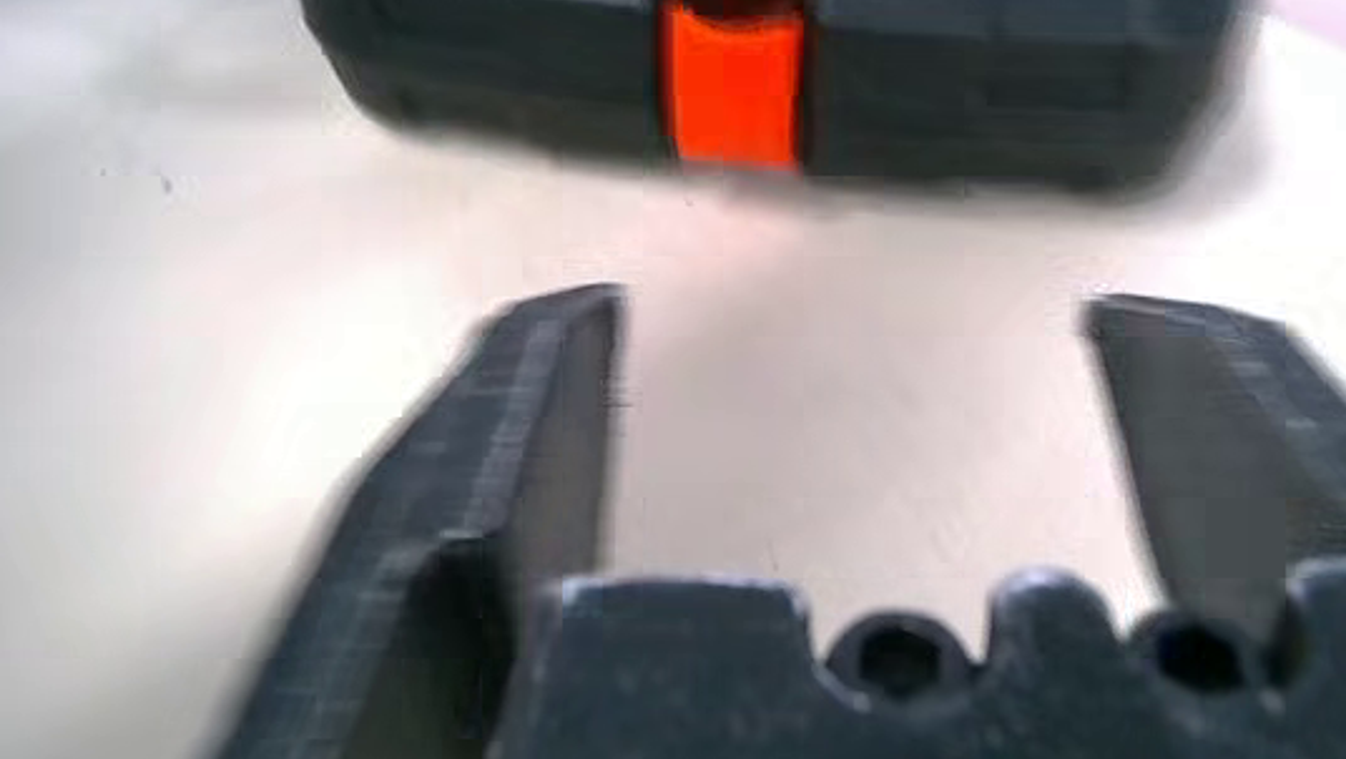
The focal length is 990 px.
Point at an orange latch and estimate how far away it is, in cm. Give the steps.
Pixel: (734, 76)
Opposite edges: (661, 74), (802, 79)
Size in pixels = √((802 - 661)² + (79 - 74)²) = 141 px
Physical size ≈ 2.9 cm
Depth = focal length × physical size / size in pixels = 990 × 2.9 / 141 = 20.4 cm
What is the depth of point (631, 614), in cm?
6.0
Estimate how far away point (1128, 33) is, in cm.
19.4
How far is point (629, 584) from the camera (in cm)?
6.2
